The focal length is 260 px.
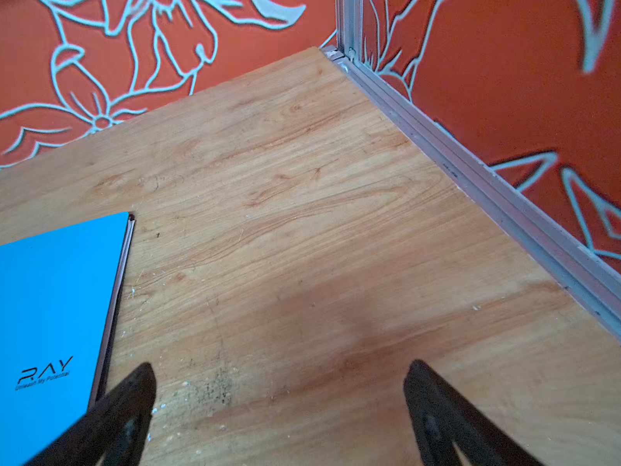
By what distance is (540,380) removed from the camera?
0.539ft

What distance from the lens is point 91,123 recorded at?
16.42 inches

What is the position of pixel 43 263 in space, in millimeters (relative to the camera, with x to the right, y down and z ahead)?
(-282, 31, 246)

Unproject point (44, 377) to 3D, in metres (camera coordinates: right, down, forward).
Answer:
(-0.205, 0.105, 0.182)

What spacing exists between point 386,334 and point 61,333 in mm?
261

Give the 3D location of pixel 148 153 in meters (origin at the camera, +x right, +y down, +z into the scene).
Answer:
(-0.232, -0.106, 0.346)

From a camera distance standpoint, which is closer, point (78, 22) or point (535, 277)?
point (535, 277)

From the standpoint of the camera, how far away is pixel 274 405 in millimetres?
169

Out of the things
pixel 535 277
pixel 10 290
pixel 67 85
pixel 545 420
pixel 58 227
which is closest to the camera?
pixel 545 420

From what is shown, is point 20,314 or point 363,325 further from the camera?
point 20,314

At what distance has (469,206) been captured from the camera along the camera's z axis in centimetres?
23.2

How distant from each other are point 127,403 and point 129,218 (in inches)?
10.20

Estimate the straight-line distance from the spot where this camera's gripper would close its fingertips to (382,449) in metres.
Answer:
0.10

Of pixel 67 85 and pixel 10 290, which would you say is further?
pixel 67 85

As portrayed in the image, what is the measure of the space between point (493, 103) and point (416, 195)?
132mm

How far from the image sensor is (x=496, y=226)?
0.22 meters

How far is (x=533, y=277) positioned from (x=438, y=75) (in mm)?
252

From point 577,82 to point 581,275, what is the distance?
0.473ft

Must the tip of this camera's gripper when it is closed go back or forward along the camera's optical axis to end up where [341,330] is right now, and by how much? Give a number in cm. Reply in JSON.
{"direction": "forward", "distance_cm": 9.5}

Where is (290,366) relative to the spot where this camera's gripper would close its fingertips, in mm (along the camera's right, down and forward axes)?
(-2, 37, 85)

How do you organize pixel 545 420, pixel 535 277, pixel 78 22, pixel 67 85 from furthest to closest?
pixel 67 85 → pixel 78 22 → pixel 535 277 → pixel 545 420

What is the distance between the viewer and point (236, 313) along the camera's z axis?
0.671 feet

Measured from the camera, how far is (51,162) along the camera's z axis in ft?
1.23

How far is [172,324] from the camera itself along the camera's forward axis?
205 mm

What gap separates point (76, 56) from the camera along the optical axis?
35.1 cm

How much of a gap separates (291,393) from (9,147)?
606 millimetres

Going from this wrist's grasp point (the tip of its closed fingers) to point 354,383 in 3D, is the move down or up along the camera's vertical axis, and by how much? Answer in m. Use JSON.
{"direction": "down", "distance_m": 0.041}
